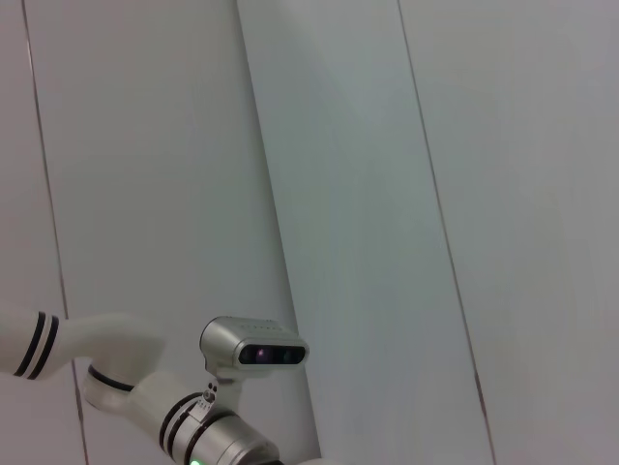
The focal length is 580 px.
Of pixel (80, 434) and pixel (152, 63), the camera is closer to pixel (80, 434).
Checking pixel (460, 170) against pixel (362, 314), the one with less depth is pixel (460, 170).
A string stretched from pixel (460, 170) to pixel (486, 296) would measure 15 cm.
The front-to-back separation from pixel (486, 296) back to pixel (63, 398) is 14 cm.
